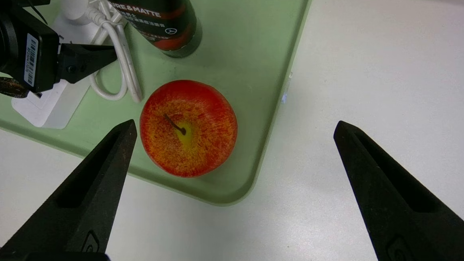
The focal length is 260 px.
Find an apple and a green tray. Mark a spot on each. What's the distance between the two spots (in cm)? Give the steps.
Apple: pixel (189, 126), depth ≈ 19.6 cm
Green tray: pixel (240, 60), depth ≈ 24.9 cm
Offset in the image plane ≈ 8.0 cm
Depth offset = 24.9 - 19.6 = 5.3 cm
Distance = sqrt(offset in the image plane^2 + depth offset^2) = sqrt(8.0^2 + 5.3^2) = 9.6 cm
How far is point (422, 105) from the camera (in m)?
0.222
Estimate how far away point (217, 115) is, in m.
0.187
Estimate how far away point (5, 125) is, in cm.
30.4
